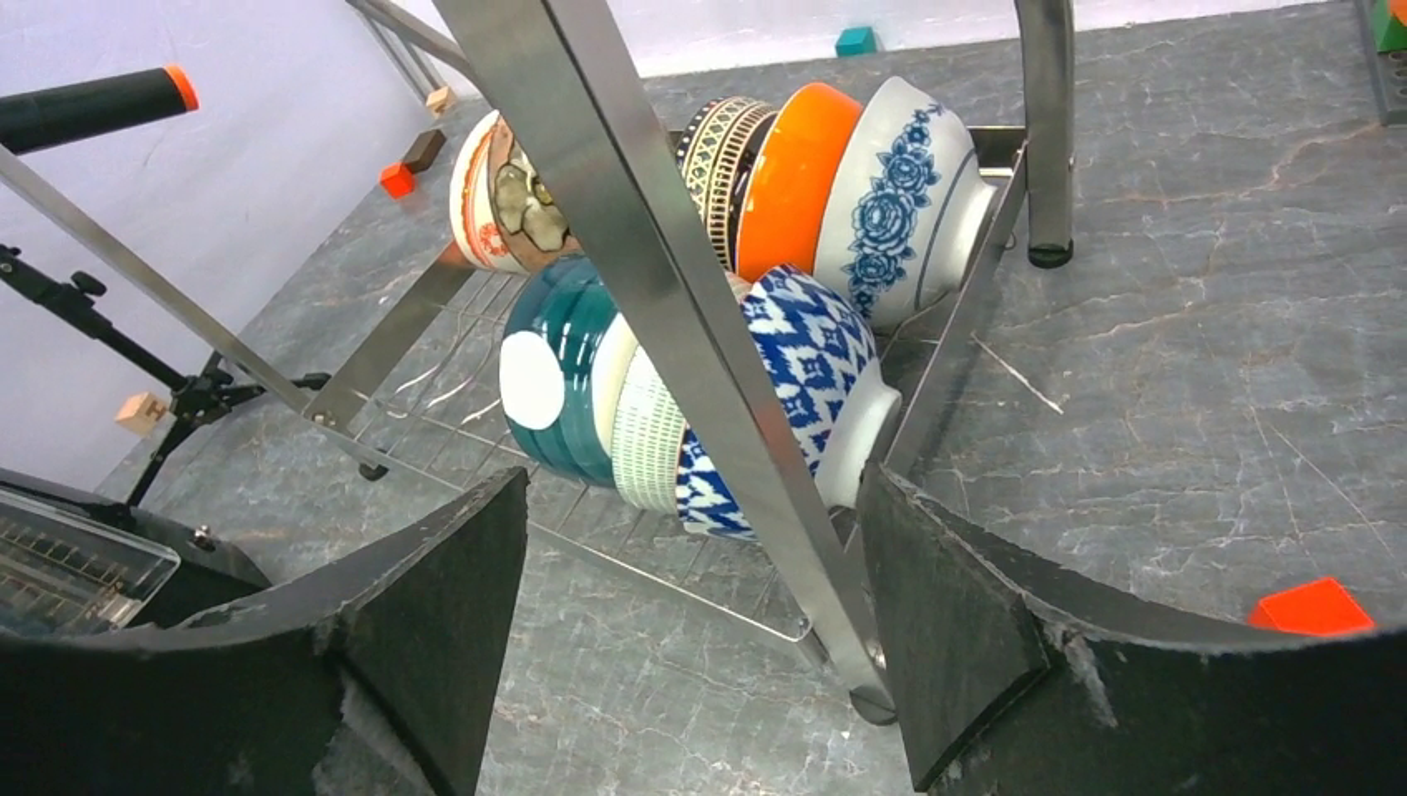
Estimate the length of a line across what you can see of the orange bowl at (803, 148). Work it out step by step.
Real size ≈ 3.5 cm
Edges: (752, 172), (828, 195)
Size in pixels = sqrt((828 - 752)^2 + (195 - 172)^2) = 79 px
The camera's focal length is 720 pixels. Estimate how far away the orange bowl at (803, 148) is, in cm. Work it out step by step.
Distance from the camera = focal length * real size / size in pixels = 720 * 3.5 / 79 = 31.9 cm
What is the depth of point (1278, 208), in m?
0.364
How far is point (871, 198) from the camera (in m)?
0.289
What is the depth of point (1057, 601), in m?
0.078
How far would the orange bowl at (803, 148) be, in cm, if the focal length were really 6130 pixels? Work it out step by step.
Distance from the camera = focal length * real size / size in pixels = 6130 * 3.5 / 79 = 271.6 cm
